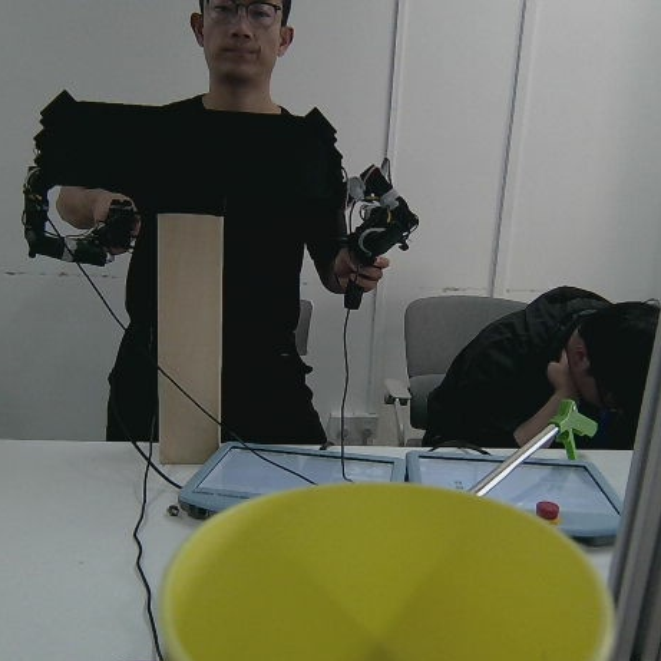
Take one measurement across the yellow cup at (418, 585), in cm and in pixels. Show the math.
Real size ≈ 8.6 cm
Endpoints: (162, 585), (604, 585)
Size in pixels = 604 − 162 = 442 px
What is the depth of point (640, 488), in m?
0.437
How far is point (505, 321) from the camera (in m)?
1.511
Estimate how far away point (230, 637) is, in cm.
13.6
